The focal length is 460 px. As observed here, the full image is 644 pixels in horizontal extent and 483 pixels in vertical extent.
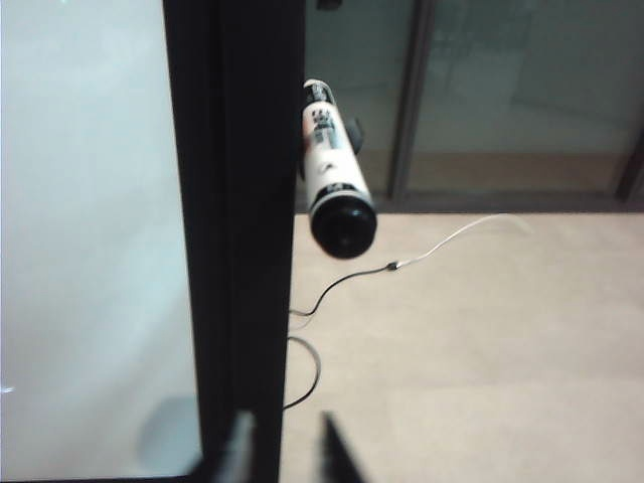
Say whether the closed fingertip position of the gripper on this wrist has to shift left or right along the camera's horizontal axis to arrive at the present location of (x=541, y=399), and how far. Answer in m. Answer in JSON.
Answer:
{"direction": "right", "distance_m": 0.559}

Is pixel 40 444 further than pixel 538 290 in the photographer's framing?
No

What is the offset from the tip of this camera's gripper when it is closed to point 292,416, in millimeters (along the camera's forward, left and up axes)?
(979, 74, -375)

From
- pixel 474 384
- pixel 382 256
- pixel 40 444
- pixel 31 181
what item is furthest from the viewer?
pixel 382 256

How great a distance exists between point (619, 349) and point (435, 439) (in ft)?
2.296

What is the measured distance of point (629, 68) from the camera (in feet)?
5.426

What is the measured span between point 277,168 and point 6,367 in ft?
0.461

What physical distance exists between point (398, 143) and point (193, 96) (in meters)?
1.649

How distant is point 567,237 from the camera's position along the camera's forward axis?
1839 millimetres

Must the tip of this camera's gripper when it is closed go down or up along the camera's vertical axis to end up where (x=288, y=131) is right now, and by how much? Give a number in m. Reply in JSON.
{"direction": "up", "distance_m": 0.068}

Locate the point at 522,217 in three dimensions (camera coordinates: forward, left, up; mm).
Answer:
(1945, -826, 94)

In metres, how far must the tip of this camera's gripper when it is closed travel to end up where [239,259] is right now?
0.064

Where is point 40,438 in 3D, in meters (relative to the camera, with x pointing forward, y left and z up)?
(0.203, 0.127, -0.088)

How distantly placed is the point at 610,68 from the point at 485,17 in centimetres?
52.5

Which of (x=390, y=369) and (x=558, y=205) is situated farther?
(x=558, y=205)

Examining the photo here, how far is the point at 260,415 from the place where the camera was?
0.615 ft

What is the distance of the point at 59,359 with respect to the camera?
0.594ft

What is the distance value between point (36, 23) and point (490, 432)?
3.899 feet

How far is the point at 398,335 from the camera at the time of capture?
4.372 feet

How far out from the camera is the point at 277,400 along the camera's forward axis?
7.27 inches

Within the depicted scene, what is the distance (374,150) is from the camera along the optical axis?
5.747ft

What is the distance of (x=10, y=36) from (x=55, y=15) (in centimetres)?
1.4

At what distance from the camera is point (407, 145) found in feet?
5.638

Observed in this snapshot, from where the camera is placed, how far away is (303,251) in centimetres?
166.8

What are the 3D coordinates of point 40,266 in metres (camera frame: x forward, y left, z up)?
(0.159, 0.099, -0.009)

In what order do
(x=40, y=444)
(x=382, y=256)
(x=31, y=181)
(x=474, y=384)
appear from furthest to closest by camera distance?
(x=382, y=256) > (x=474, y=384) > (x=40, y=444) > (x=31, y=181)
